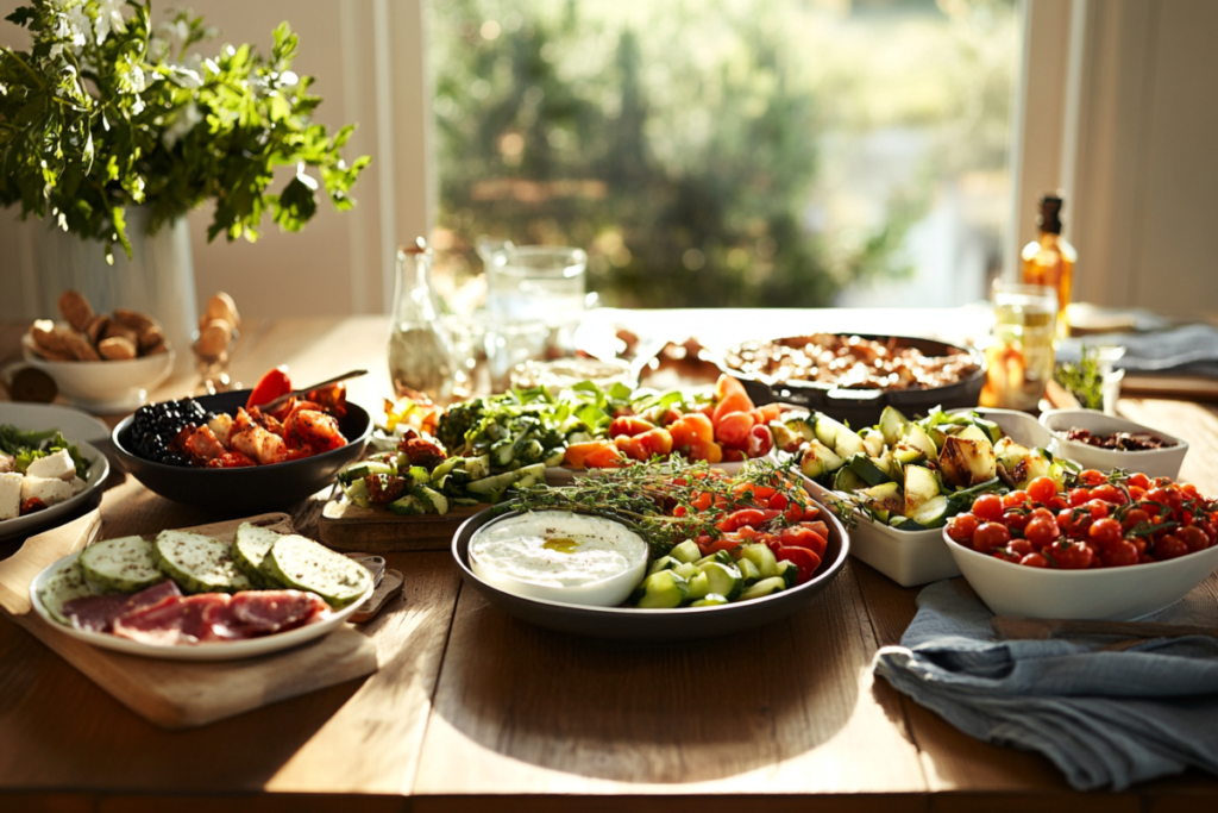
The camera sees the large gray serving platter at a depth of 121 centimeters.
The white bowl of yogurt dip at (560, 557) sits 129 centimeters from the camera.
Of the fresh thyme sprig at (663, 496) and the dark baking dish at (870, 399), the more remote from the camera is the dark baking dish.
